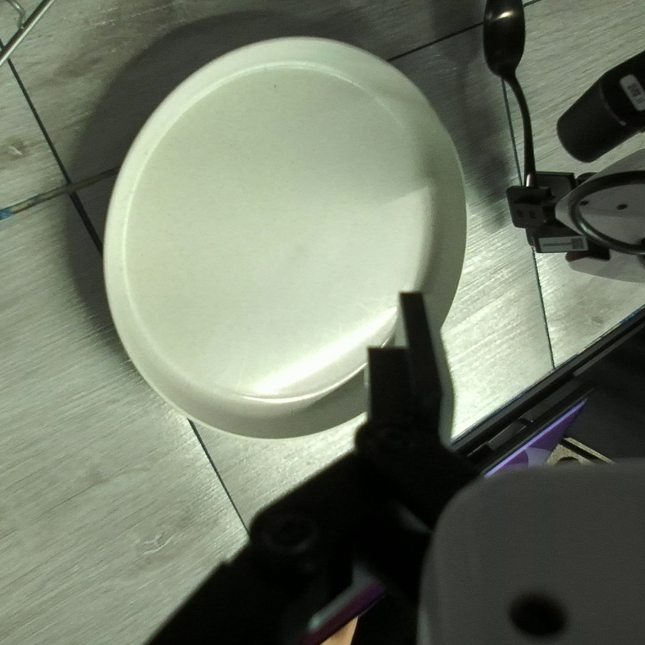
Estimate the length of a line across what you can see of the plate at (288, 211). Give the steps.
Real span: about 25.1 cm
Edges: (151, 384), (412, 84)
Apparent span = sqrt((412 - 151)^2 + (384 - 84)^2) = 398 px
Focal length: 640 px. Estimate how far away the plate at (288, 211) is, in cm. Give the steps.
Distance = focal length * real span / apparent span = 640 * 25.1 / 398 = 40.4 cm
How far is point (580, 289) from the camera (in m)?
0.586
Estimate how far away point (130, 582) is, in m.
0.425
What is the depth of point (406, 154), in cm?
44.7
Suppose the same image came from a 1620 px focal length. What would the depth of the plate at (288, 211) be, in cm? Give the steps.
Distance = focal length * real span / apparent span = 1620 * 25.1 / 398 = 102.2 cm
